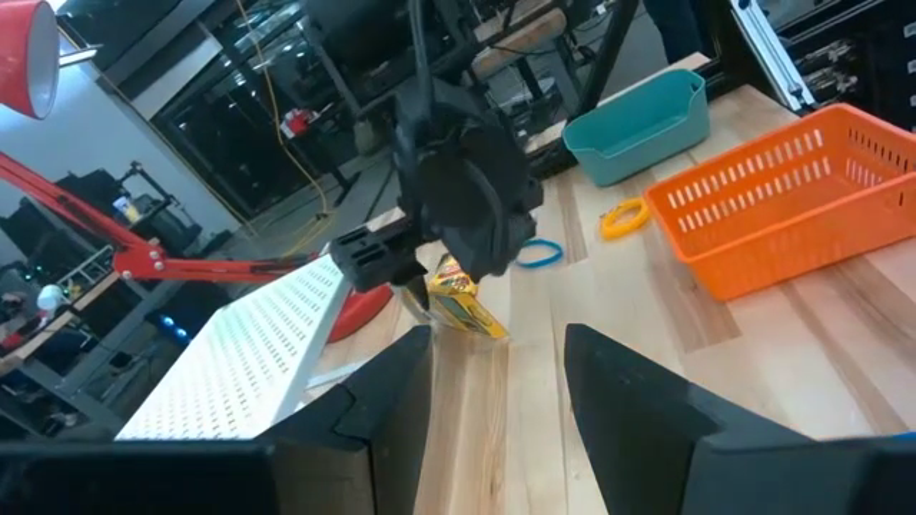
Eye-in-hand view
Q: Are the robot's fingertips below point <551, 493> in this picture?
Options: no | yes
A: no
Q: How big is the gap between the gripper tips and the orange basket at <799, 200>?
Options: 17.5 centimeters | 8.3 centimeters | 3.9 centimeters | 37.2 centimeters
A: 37.2 centimeters
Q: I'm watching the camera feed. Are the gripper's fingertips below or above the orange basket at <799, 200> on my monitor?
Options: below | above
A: below
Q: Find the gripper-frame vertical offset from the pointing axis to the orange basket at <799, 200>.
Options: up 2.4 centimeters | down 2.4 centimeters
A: down 2.4 centimeters
